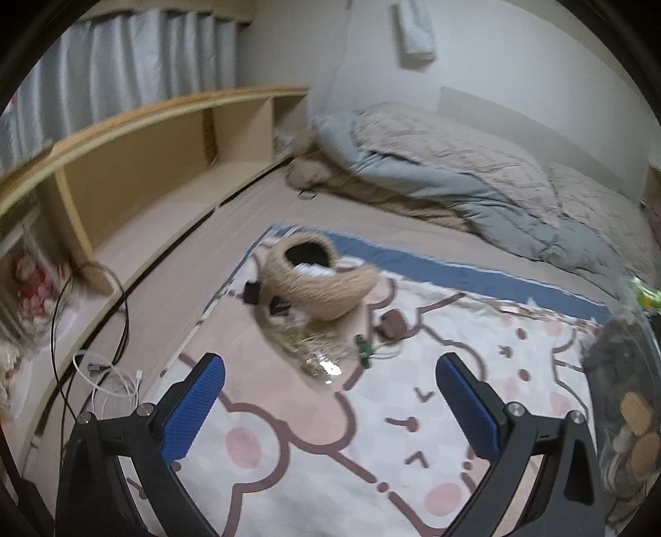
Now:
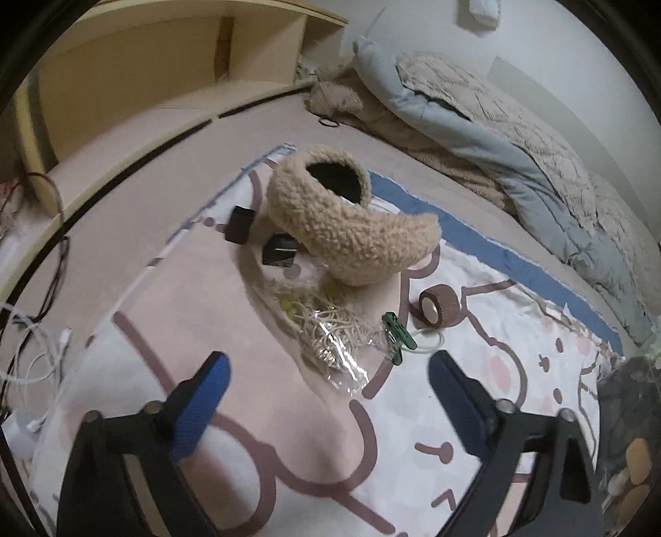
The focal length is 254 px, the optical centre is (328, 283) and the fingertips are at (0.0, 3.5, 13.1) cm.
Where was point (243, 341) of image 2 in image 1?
[261, 363]
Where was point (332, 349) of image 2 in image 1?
[316, 360]
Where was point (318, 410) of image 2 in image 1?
[314, 399]
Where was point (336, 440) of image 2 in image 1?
[327, 417]
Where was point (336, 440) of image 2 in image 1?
[327, 418]
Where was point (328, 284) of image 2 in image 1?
[312, 322]
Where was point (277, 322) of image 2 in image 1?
[283, 349]
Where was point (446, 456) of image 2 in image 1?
[412, 427]
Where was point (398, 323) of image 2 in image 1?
[363, 340]
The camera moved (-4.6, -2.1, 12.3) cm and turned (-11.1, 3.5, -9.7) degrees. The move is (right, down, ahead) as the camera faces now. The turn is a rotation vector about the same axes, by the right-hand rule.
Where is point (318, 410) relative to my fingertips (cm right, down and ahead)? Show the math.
In image 1: (314, 399)
Lens distortion: small
Corrected for the turn = (314, 399) rotated by (11.1, -3.5, 9.7) degrees = (286, 340)
Shift in y = 340 − 410 = -70 px
Pixels from centre = 340 − 283 = 57 px
Depth = (focal length × move down − pixels from centre × move ahead) / shift = (254 × (-2.1) − 57 × 12.3) / (-70) = (-533.4 − 701.1) / (-70) = -1234.5 / (-70) = 17.6 cm
Right of the camera ≈ -0.8 cm
Down from the camera ≈ 9.6 cm
From the fingertips = (right, down, depth) − fingertips = (-0.8, 9.6, 17.6) − (0.0, 3.5, 13.1) = (-0.8, 6.1, 4.5) cm
Between the fingers? no
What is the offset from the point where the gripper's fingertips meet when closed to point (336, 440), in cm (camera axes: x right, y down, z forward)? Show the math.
In image 1: (327, 417)
Lens distortion: large, but it has little effect on this depth
Corrected for the turn = (327, 417) rotated by (11.1, -3.5, 9.7) degrees = (295, 357)
Shift in y = 357 − 440 = -83 px
Pixels from centre = 357 − 283 = 74 px
Depth = (focal length × move down − pixels from centre × move ahead) / shift = (254 × (-2.1) − 74 × 12.3) / (-83) = (-533.4 − 910.2) / (-83) = -1443.6 / (-83) = 17.4 cm
Right of the camera ≈ 0.6 cm
Down from the camera ≈ 12.5 cm
From the fingertips = (right, down, depth) − fingertips = (0.6, 12.5, 17.4) − (0.0, 3.5, 13.1) = (0.6, 9.0, 4.3) cm
Between the fingers? no
